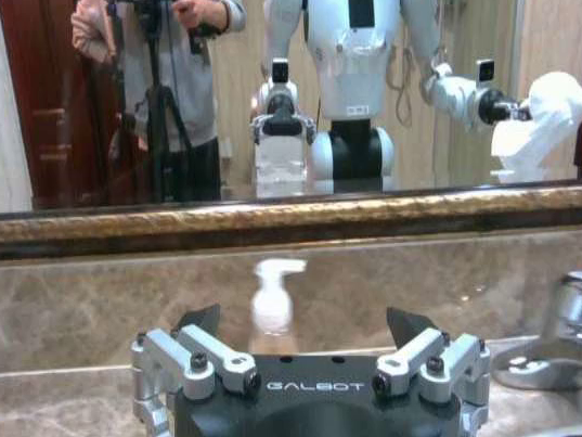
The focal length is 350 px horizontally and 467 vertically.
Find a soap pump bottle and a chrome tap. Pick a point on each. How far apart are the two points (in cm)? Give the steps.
Soap pump bottle: pixel (273, 336), depth ≈ 33.5 cm
Chrome tap: pixel (569, 358), depth ≈ 36.1 cm
Difference in the image plane ≈ 30.7 cm
Depth difference = 36.1 - 33.5 = 2.6 cm
Distance = √(difference in the image plane² + depth difference²) = √(30.7² + 2.6²) = 30.8 cm
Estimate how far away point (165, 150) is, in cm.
130.7
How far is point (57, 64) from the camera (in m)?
1.457
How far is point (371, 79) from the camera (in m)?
0.915
